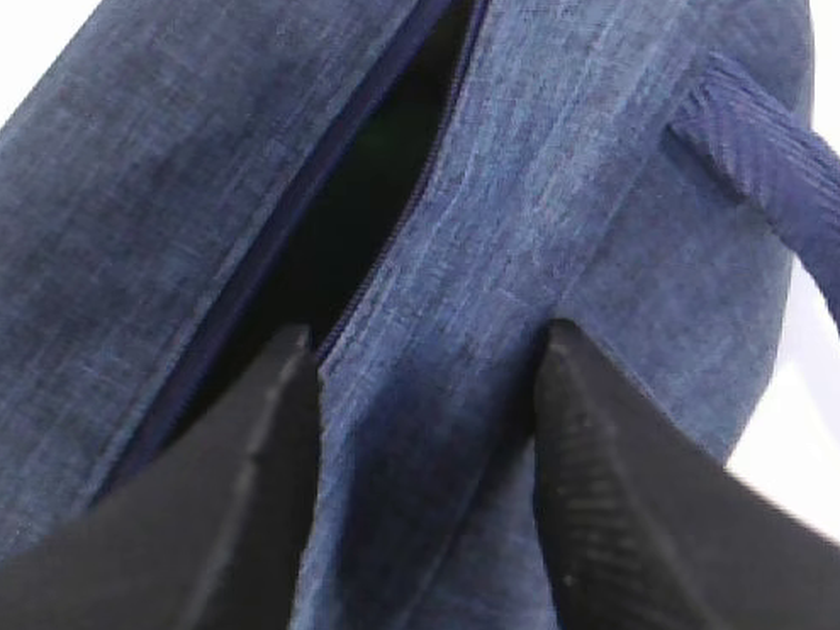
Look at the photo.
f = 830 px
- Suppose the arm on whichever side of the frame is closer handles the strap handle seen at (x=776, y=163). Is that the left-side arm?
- no
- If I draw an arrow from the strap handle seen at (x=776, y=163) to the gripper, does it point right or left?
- left
